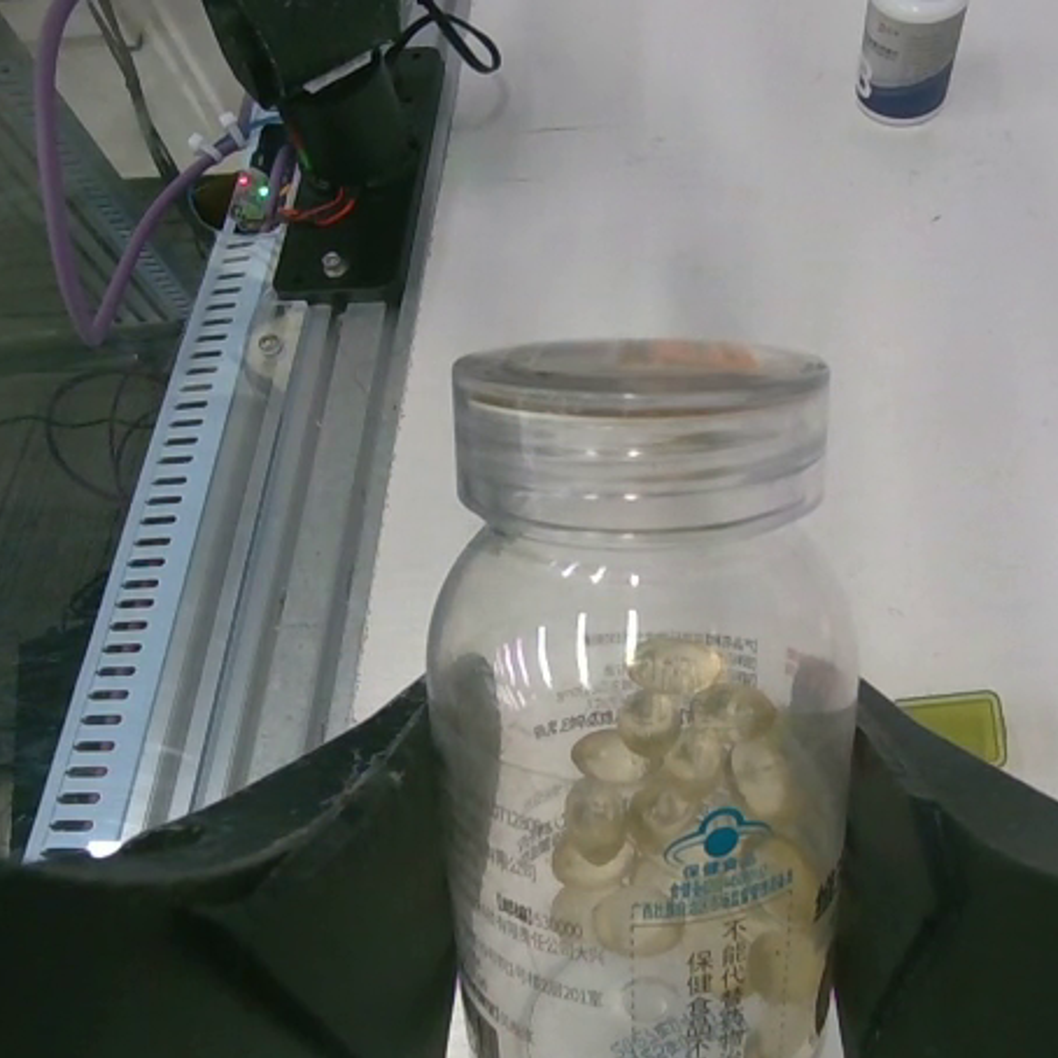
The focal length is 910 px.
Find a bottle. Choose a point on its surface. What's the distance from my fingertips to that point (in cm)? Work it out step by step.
Where the fingertips would meet: pixel (647, 673), depth ≈ 14.9 cm
Bottle: pixel (910, 47), depth ≈ 46.7 cm
Forward = object depth - fingertip depth = 46.7 - 14.9 = 31.8 cm
Right of the fingertips ≈ 13.3 cm
Down from the fingertips ≈ -28.7 cm
Straight-line distance = √(forward² + right² + down²) = √(31.8² + 13.3² + (-28.7)²) = 44.9 cm
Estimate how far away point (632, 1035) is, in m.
0.10
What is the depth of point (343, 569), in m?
0.41
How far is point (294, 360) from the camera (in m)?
0.47
